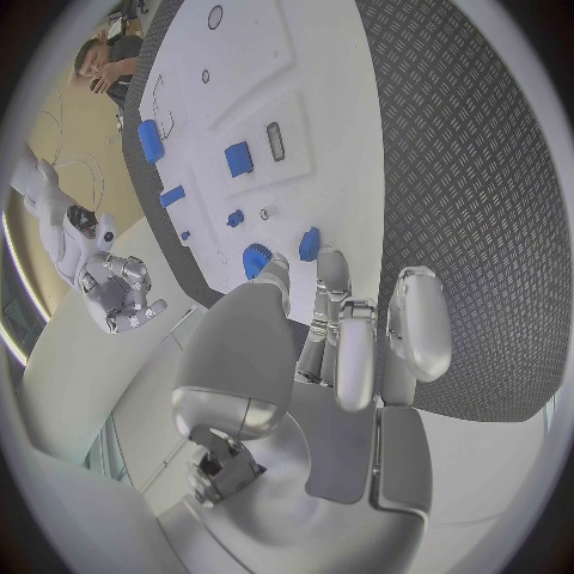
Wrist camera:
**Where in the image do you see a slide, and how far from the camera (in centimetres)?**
no slide in view

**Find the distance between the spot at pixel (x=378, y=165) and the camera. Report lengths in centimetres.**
around 8.4 centimetres

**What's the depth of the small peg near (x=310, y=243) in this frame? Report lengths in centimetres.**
around 13.1 centimetres

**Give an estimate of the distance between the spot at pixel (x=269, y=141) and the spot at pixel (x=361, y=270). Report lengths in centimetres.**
around 11.7 centimetres

